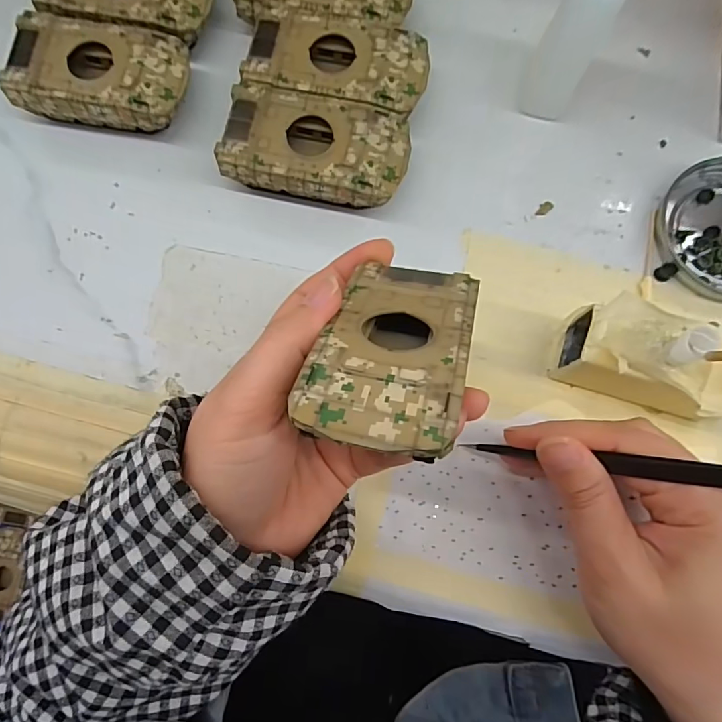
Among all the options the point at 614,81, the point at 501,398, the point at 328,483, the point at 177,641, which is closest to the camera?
the point at 177,641

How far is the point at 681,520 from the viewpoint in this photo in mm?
179

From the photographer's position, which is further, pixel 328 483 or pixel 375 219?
pixel 375 219

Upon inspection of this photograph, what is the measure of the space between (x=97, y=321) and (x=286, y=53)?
0.583 ft

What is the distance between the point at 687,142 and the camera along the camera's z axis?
0.314 m

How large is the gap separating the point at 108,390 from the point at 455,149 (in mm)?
237

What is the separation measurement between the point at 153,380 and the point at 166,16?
203mm

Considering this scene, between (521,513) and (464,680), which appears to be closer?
(521,513)

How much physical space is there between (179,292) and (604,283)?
232 millimetres

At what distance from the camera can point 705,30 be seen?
0.337 meters

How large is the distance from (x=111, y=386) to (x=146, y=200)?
0.359ft

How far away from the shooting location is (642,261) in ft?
0.943

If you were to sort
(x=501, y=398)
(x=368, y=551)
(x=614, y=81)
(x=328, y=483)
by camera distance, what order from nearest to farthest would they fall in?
(x=328, y=483) < (x=368, y=551) < (x=501, y=398) < (x=614, y=81)

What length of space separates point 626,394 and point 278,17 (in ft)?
0.901

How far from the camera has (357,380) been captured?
148mm

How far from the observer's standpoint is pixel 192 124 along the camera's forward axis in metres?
0.296

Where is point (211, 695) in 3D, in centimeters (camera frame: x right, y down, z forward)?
(-7.6, 17.1, 21.3)

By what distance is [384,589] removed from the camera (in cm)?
22.7

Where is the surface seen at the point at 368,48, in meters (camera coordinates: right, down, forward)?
(0.001, -0.164, 0.287)

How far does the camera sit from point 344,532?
190 millimetres

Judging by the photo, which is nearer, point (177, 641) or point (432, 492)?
point (177, 641)

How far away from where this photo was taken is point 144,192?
0.278 metres

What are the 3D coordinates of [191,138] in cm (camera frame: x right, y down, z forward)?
(-10.2, -12.6, 29.3)
